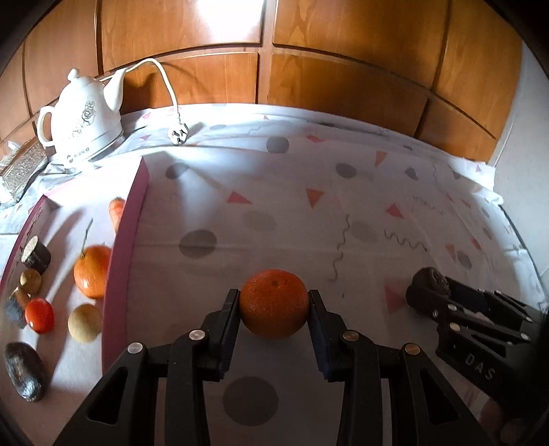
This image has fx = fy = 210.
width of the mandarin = 3 cm.
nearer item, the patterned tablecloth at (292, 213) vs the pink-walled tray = The pink-walled tray.
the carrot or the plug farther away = The plug.
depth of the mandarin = 10 cm.
